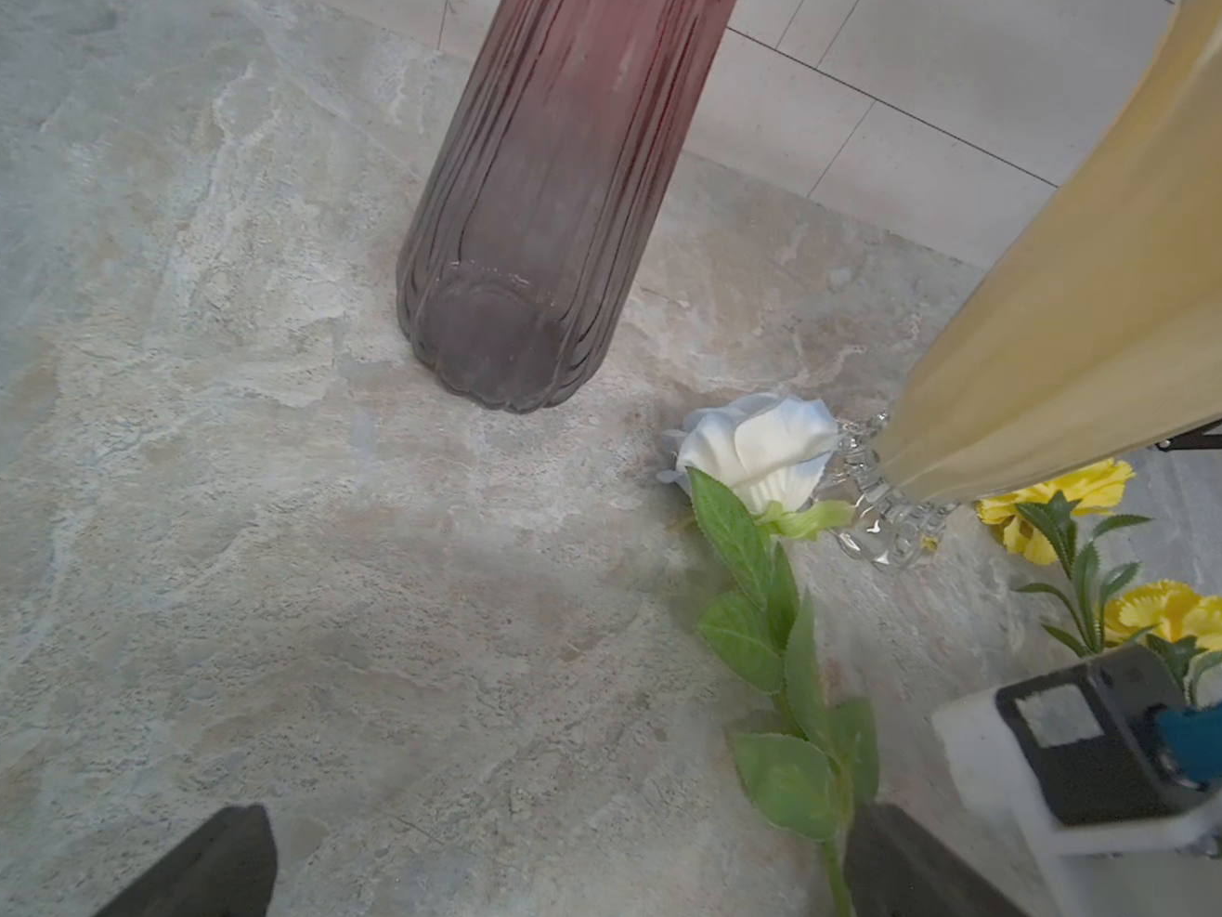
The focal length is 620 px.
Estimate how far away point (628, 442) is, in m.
0.30
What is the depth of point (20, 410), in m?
0.21
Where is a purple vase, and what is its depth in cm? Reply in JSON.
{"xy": [565, 136], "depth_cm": 20.0}
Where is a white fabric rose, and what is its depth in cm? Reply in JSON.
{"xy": [758, 441], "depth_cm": 28.5}
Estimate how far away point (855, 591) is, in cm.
30.6
